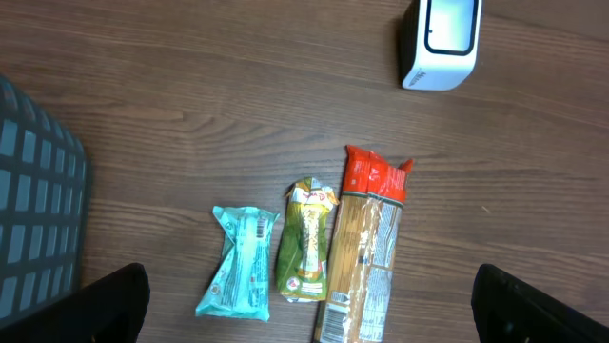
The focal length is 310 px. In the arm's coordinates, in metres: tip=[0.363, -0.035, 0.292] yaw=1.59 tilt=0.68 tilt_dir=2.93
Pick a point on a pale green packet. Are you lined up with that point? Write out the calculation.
Pale green packet: pixel (235, 298)
Where the gripper would land if it went straight down: (260, 248)
Error right in the picture ≈ -0.026 m
Error up in the picture ≈ -0.054 m
Picture right, in the arm's axes = (cos(yaw), sin(yaw)) = (cos(1.59), sin(1.59)) = (-0.019, 1.000)
Picture up, in the arm's axes = (-sin(yaw), cos(yaw)) = (-1.000, -0.019)
Move = error right × picture right + error up × picture up = -0.026 × (-0.019, 1.000) + (-0.054) × (-1.000, -0.019) = (0.054, -0.025) m
Goal = tip + move = (0.363, -0.035) + (0.054, -0.025) = (0.417, -0.060) m
Distance to move = √(0.054² + (-0.025)²) = 0.060 m
Lined up (within 0.02 m)? 0.060 ≥ 0.02, so no
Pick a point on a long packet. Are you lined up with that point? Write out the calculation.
Long packet: pixel (352, 317)
Where the gripper would land if it went straight down: (260, 248)
Error right in the picture ≈ 0.105 m
Error up in the picture ≈ -0.076 m
Picture right, in the arm's axes = (cos(yaw), sin(yaw)) = (cos(1.59), sin(1.59)) = (-0.019, 1.000)
Picture up, in the arm's axes = (-sin(yaw), cos(yaw)) = (-1.000, -0.019)
Move = error right × picture right + error up × picture up = 0.105 × (-0.019, 1.000) + (-0.076) × (-1.000, -0.019) = (0.074, 0.106) m
Goal = tip + move = (0.363, -0.035) + (0.074, 0.106) = (0.437, 0.071) m
Distance to move = √(0.074² + 0.106²) = 0.129 m
Lined up (within 0.02 m)? 0.129 ≥ 0.02, so no
